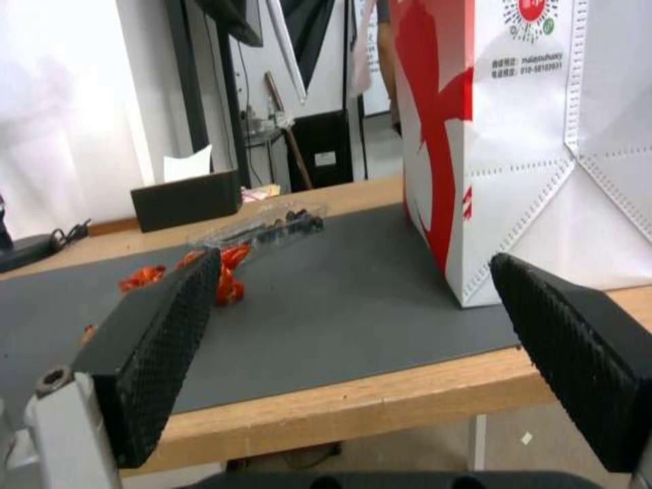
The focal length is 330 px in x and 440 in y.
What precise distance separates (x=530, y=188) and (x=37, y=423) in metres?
0.32

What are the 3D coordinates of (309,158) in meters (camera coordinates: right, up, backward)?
(-0.162, 0.609, -3.006)

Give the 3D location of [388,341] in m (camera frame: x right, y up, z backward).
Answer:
(0.054, -0.061, -0.292)

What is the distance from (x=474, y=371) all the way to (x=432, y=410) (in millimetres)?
39

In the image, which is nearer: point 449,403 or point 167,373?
point 167,373

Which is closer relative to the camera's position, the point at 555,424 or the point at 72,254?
the point at 72,254

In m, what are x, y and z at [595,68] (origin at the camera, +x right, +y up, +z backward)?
(0.213, 0.108, -0.262)

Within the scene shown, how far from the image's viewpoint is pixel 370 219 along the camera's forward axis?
595 mm

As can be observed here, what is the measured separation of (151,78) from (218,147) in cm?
33.7

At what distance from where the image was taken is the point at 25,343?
39.8cm

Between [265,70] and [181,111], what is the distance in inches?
75.72

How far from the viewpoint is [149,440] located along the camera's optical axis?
0.262 ft

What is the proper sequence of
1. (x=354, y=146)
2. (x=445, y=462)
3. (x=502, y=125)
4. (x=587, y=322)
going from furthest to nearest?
(x=354, y=146), (x=445, y=462), (x=502, y=125), (x=587, y=322)

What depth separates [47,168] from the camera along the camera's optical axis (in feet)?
2.78

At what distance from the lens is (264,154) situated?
8.150 feet

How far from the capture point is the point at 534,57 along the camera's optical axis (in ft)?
0.85

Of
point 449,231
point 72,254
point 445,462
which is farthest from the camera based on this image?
point 445,462

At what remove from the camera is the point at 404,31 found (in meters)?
0.36

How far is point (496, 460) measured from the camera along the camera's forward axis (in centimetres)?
111.7

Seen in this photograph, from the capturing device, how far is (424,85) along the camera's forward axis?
328 mm

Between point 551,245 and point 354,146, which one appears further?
point 354,146

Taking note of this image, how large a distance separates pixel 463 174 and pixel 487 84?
0.06 m

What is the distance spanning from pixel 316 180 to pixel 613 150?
282.5 centimetres
